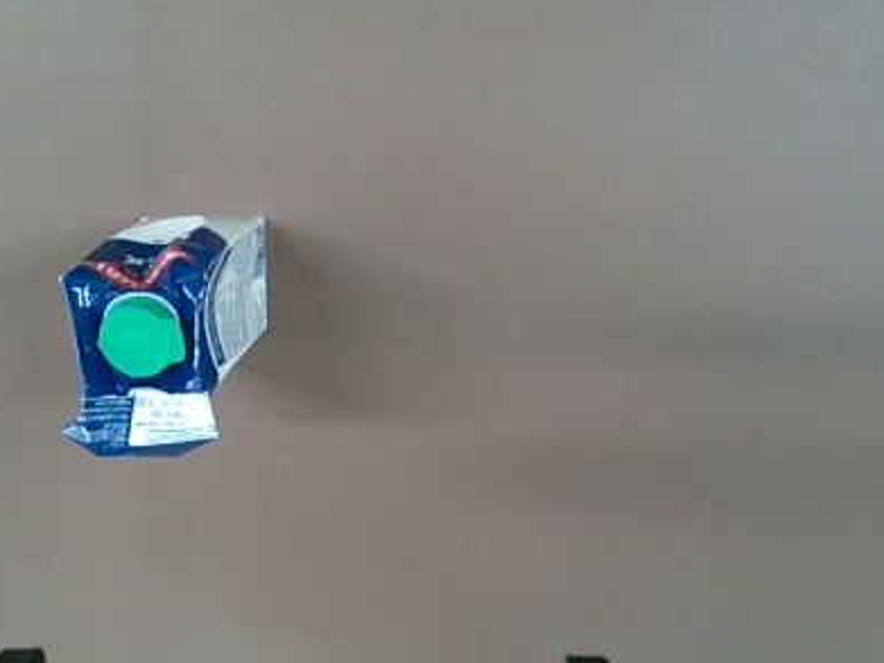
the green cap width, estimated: 3 cm
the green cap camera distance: 35 cm
